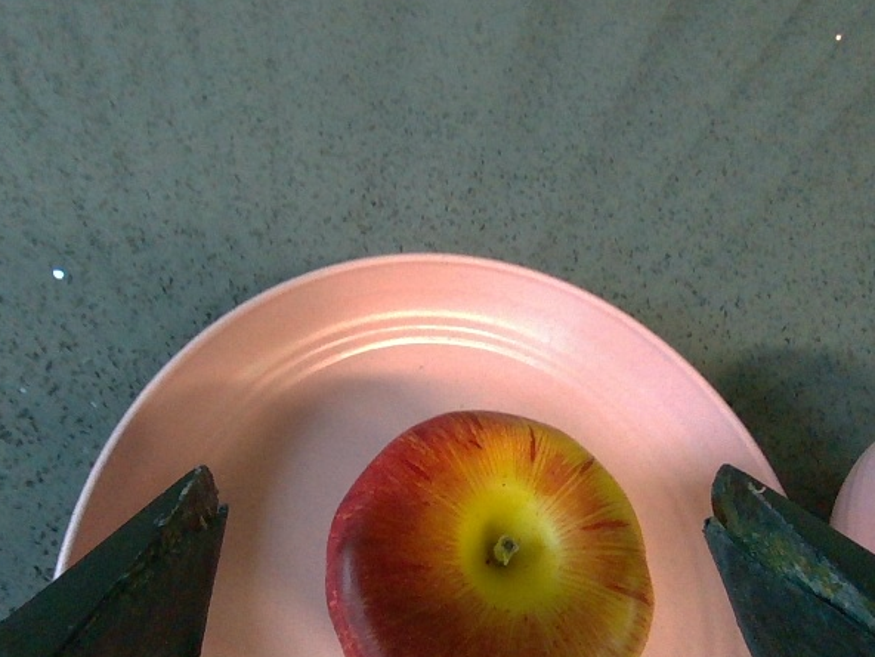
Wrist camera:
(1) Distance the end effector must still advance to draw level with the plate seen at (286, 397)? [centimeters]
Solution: approx. 7.5 centimeters
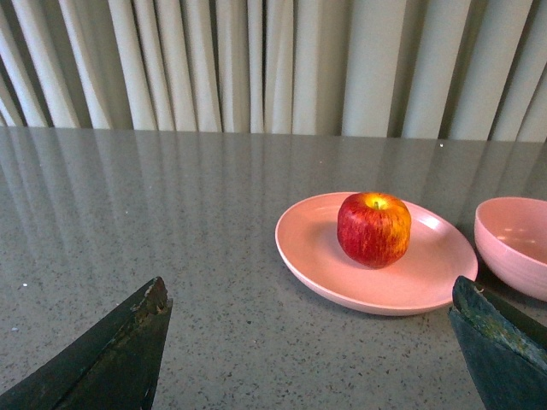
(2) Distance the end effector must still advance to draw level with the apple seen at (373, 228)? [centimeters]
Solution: approx. 17.7 centimeters
